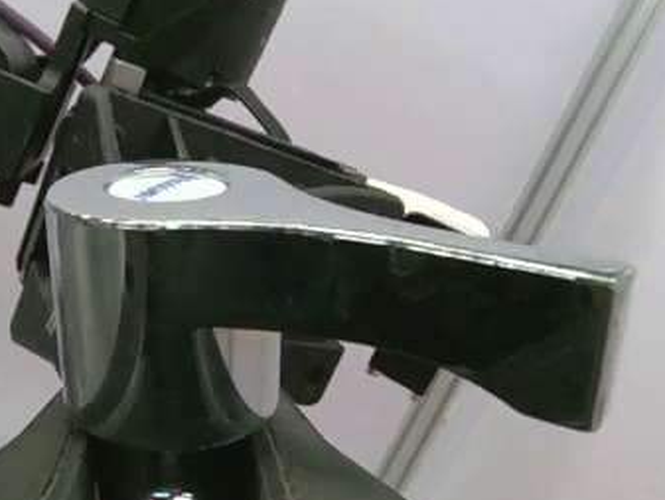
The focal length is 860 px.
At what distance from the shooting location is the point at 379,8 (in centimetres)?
79.6

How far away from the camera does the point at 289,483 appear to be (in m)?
0.093

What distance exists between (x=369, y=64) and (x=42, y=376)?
418mm

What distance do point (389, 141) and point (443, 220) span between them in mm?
572

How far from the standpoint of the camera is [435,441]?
3.246 ft

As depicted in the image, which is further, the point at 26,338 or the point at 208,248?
the point at 26,338

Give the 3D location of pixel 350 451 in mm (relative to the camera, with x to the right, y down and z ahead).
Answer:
(17, 227, 969)

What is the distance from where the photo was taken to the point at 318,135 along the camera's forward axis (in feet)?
2.663

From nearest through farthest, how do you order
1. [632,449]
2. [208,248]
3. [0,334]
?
1. [208,248]
2. [0,334]
3. [632,449]

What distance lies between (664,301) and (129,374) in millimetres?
797

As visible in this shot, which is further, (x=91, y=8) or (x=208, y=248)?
(x=91, y=8)

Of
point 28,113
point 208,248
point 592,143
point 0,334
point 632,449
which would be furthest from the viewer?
point 592,143

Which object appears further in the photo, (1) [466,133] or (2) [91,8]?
(1) [466,133]

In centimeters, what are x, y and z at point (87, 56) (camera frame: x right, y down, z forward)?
(-8.9, -7.1, 30.4)

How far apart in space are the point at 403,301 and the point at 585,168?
88.9cm

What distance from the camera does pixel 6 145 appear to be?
11.28 inches

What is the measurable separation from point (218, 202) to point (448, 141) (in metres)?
0.801

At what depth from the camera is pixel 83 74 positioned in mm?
318

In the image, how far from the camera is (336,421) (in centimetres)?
94.4

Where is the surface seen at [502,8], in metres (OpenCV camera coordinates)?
(0.156, -0.228, 0.859)

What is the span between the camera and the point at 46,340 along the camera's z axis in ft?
0.678

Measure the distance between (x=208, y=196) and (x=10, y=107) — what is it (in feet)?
0.695

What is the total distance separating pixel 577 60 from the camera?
924 mm
